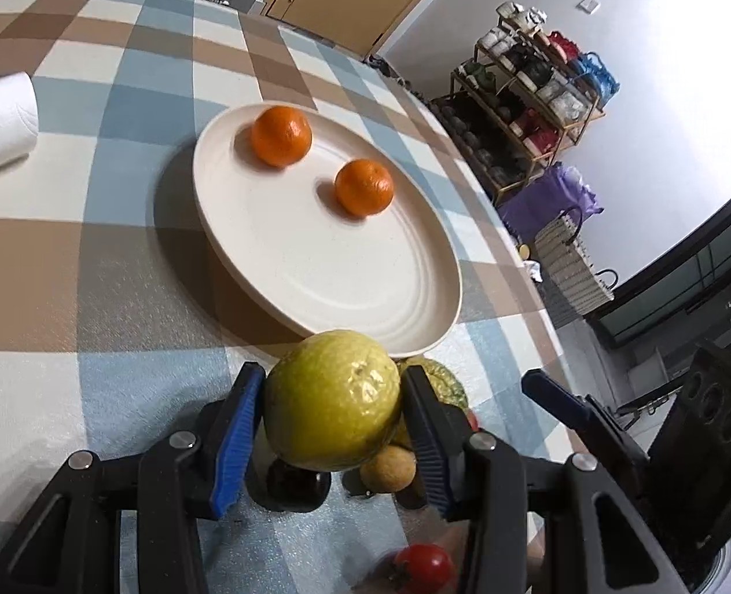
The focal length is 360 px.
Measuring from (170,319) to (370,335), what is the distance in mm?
129

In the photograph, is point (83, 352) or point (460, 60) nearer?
point (83, 352)

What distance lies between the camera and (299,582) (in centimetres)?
13.5

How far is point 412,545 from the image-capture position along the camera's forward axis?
170mm

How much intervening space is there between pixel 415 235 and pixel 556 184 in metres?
1.504

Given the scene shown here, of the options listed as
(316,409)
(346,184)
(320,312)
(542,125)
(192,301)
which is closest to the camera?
(316,409)

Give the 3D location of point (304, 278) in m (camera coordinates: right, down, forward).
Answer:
(-0.040, -0.012, 0.231)

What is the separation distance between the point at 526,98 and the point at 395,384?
6.965 ft

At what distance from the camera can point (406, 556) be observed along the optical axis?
160 millimetres

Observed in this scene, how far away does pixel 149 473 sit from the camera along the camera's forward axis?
0.191 feet

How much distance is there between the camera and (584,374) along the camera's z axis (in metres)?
2.071

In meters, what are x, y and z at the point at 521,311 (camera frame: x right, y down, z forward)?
(0.214, 0.022, 0.454)

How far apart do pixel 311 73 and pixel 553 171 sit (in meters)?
1.514

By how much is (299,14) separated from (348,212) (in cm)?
262.8

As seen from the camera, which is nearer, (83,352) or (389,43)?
(83,352)

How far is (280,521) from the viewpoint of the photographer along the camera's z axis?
0.487 ft

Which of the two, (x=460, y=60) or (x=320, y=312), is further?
(x=460, y=60)

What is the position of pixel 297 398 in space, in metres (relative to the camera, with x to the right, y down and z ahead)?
(-0.018, 0.028, 0.095)

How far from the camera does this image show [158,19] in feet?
0.914

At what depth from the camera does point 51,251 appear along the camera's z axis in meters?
0.129

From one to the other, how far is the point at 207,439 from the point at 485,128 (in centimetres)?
220.0

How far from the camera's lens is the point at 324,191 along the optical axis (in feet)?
0.947

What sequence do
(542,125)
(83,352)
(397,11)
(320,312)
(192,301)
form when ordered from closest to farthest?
(83,352)
(192,301)
(320,312)
(542,125)
(397,11)
